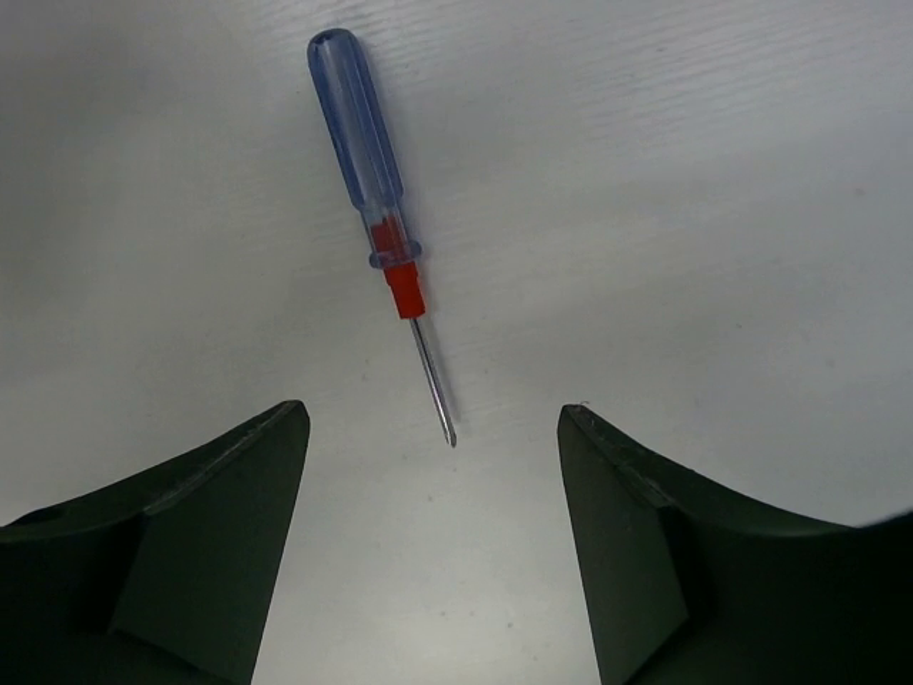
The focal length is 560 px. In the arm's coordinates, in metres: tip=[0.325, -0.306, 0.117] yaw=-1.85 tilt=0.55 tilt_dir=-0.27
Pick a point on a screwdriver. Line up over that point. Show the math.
Screwdriver: at (337, 63)
Where the gripper would land: (439, 323)
Offset right in the picture ~ -0.034 m
Offset up in the picture ~ 0.095 m
Picture right, in the arm's axes = (cos(yaw), sin(yaw)) = (cos(-1.85), sin(-1.85)) = (-0.276, -0.961)
Picture up, in the arm's axes = (-sin(yaw), cos(yaw)) = (0.961, -0.276)
Move = offset right * picture right + offset up * picture up = -0.034 * (-0.276, -0.961) + 0.095 * (0.961, -0.276) = (0.101, 0.006) m
Goal = tip + move = (0.325, -0.306) + (0.101, 0.006) = (0.426, -0.300) m
Length of the move = sqrt(0.101**2 + 0.006**2) = 0.101 m
Lined up before the move (within 0.02 m)? 0.101 >= 0.02, so no
